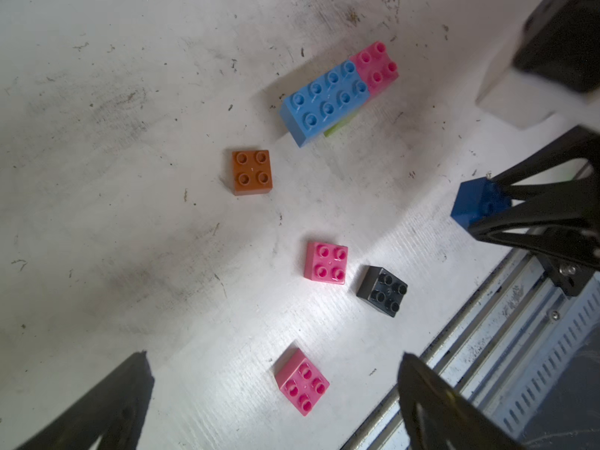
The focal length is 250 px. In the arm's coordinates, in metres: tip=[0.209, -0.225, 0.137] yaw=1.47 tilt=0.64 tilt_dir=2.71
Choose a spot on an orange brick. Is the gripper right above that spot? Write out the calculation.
Orange brick: pixel (251, 163)
Going straight down, the gripper lands at: (240, 307)
Offset right in the image ≈ 0.006 m
Offset up in the image ≈ 0.112 m
Image right, in the arm's axes = (cos(yaw), sin(yaw)) = (cos(1.47), sin(1.47)) = (0.101, 0.995)
Image up, in the arm's axes = (-sin(yaw), cos(yaw)) = (-0.995, 0.101)
Move = offset right × image right + offset up × image up = 0.006 × (0.101, 0.995) + 0.112 × (-0.995, 0.101) = (-0.111, 0.017) m
New position = tip + move = (0.209, -0.225) + (-0.111, 0.017) = (0.098, -0.208) m
Length of the move = √((-0.111)² + 0.017²) = 0.112 m
Lined up (within 0.02 m)? 0.112 ≥ 0.02, so no
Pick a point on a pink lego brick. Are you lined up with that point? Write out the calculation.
Pink lego brick: pixel (301, 381)
Going straight down, the gripper lands at: (240, 307)
Offset right in the image ≈ 0.049 m
Offset up in the image ≈ -0.055 m
Image right, in the arm's axes = (cos(yaw), sin(yaw)) = (cos(1.47), sin(1.47)) = (0.101, 0.995)
Image up, in the arm's axes = (-sin(yaw), cos(yaw)) = (-0.995, 0.101)
Move = offset right × image right + offset up × image up = 0.049 × (0.101, 0.995) + (-0.055) × (-0.995, 0.101) = (0.060, 0.043) m
New position = tip + move = (0.209, -0.225) + (0.060, 0.043) = (0.269, -0.182) m
Length of the move = √(0.060² + 0.043²) = 0.074 m
Lined up (within 0.02 m)? 0.074 ≥ 0.02, so no
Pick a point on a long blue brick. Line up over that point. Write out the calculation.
Long blue brick: pixel (324, 102)
Going straight down, the gripper lands at: (240, 307)
Offset right in the image ≈ 0.053 m
Offset up in the image ≈ 0.143 m
Image right, in the arm's axes = (cos(yaw), sin(yaw)) = (cos(1.47), sin(1.47)) = (0.101, 0.995)
Image up, in the arm's axes = (-sin(yaw), cos(yaw)) = (-0.995, 0.101)
Move = offset right × image right + offset up × image up = 0.053 × (0.101, 0.995) + 0.143 × (-0.995, 0.101) = (-0.137, 0.067) m
New position = tip + move = (0.209, -0.225) + (-0.137, 0.067) = (0.072, -0.158) m
Length of the move = √((-0.137)² + 0.067²) = 0.153 m
Lined up already (within 0.02 m)? 0.153 ≥ 0.02, so no
